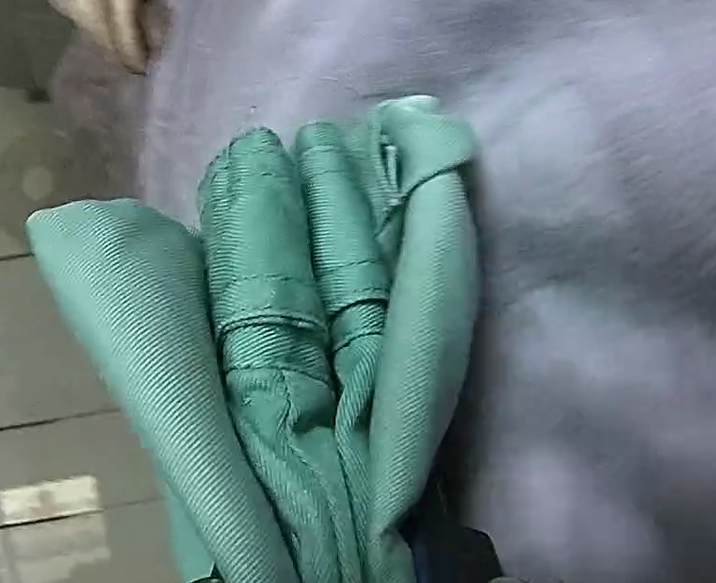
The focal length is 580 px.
- Please estimate how far the spot at pixel (51, 55) lies from the spot at pixel (412, 411).
A) 1.940 metres
B) 0.747 metres
C) 1.204 metres
D) 0.464 metres
- A)
- For this image, is the spot at pixel (171, 166) less than 0.59 metres away from the camera?
A) No
B) Yes
- B)
- If you measured from the camera, would the spot at pixel (51, 55) or the spot at pixel (412, 411) be closer?
A) the spot at pixel (51, 55)
B) the spot at pixel (412, 411)
- B)
- I'd like the distance from the camera to the spot at pixel (106, 552).
A) 0.975 metres
B) 1.903 metres
- B)
- Depth of the spot at pixel (149, 420) from the viewer?
A) 0.085 metres
B) 0.180 metres
- A)
- Distance of the spot at pixel (432, 286) from the lens?
A) 0.045 metres
B) 0.097 metres
C) 0.031 metres
D) 0.066 metres
- B)
- The spot at pixel (306, 370) is less than 0.2 metres from camera, true?
A) No
B) Yes
- B)
